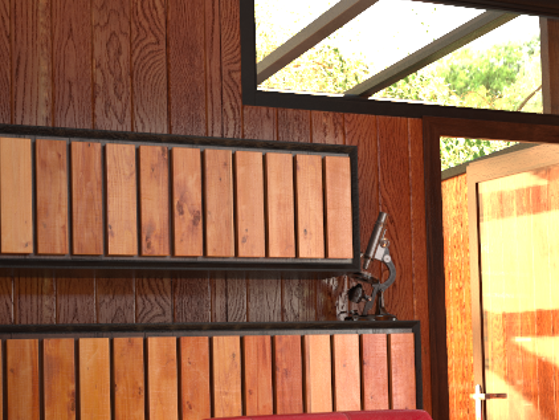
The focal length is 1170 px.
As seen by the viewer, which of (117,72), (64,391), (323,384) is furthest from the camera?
(117,72)

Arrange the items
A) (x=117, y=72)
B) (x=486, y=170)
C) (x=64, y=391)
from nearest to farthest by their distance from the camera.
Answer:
1. (x=64, y=391)
2. (x=117, y=72)
3. (x=486, y=170)

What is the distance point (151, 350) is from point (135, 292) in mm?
374

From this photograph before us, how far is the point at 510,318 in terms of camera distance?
15.3ft

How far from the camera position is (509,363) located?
4.64 metres

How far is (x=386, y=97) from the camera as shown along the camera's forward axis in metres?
4.07

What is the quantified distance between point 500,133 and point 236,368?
1409 mm

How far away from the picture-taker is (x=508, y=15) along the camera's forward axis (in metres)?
4.30

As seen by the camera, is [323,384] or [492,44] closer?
[323,384]

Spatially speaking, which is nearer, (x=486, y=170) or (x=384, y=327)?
(x=384, y=327)

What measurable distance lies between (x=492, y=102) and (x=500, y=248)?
29.6 inches

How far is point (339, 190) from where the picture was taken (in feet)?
11.8

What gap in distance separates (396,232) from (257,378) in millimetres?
849

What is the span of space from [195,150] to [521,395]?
1870 millimetres

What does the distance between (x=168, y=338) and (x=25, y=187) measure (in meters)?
0.56

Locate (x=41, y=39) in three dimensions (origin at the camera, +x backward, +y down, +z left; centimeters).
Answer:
(-367, -50, 70)

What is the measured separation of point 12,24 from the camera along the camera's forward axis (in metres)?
3.64

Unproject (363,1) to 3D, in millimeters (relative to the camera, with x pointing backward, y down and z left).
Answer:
(-4093, -710, -292)

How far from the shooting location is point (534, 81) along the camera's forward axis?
430cm

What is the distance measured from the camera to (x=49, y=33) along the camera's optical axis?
368 cm

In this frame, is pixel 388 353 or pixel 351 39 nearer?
pixel 388 353

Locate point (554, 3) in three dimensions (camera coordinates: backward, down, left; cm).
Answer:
(-434, -76, -102)

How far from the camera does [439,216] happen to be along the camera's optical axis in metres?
4.05
